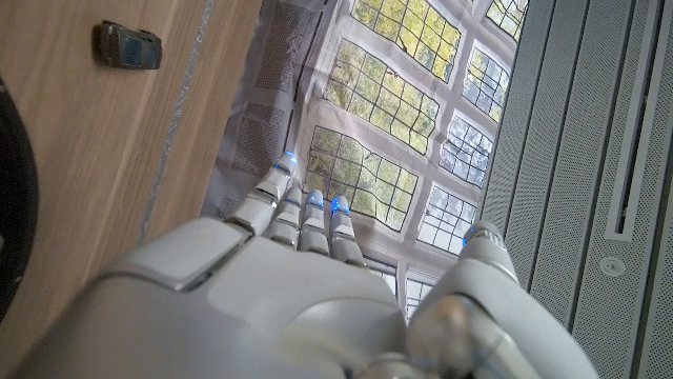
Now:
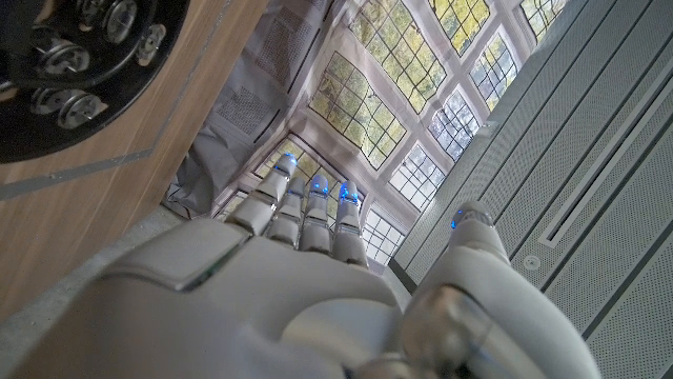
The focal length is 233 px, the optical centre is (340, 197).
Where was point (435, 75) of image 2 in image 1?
[428, 109]
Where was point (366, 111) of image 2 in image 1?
[368, 174]
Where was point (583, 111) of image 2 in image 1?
[580, 86]
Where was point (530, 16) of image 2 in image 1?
[500, 21]
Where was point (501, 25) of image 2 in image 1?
[475, 40]
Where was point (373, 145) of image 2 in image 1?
[387, 206]
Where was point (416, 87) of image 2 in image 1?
[413, 129]
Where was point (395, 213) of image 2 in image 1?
[436, 271]
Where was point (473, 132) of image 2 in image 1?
[488, 149]
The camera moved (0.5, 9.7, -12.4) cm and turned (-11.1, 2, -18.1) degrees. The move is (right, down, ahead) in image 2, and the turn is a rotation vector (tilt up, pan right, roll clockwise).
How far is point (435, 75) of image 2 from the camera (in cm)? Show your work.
Match in image 1: (428, 109)
Lens distortion: small, but non-square pixels can throw off triangulation
Depth by eye ≈ 78.9 cm
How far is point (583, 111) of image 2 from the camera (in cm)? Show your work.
Match in image 1: (580, 86)
Lens distortion: small, but non-square pixels can throw off triangulation
Depth by eye ≈ 136.0 cm
